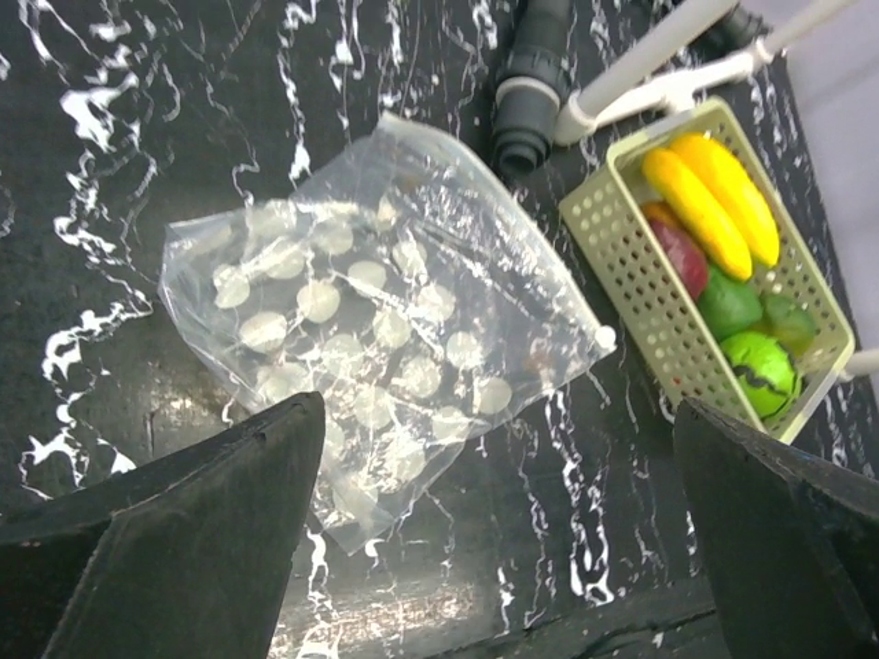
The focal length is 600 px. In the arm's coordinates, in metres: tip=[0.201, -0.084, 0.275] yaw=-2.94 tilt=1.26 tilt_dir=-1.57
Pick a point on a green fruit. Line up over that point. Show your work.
Green fruit: at (757, 356)
Spot straight below the gripper: (265, 479)
Error right in the picture ≈ 0.360 m
Error up in the picture ≈ 0.112 m
Picture right, in the arm's axes = (cos(yaw), sin(yaw)) = (cos(-2.94), sin(-2.94)) = (-0.980, -0.200)
Picture up, in the arm's axes = (-sin(yaw), cos(yaw)) = (0.200, -0.980)
Move = error right × picture right + error up × picture up = 0.360 × (-0.980, -0.200) + 0.112 × (0.200, -0.980) = (-0.330, -0.182) m
New position = tip + move = (0.201, -0.084) + (-0.330, -0.182) = (-0.129, -0.266) m
Length of the move = √((-0.330)² + (-0.182)²) = 0.377 m
Lined up before the move (within 0.02 m)? 0.377 ≥ 0.02, so no
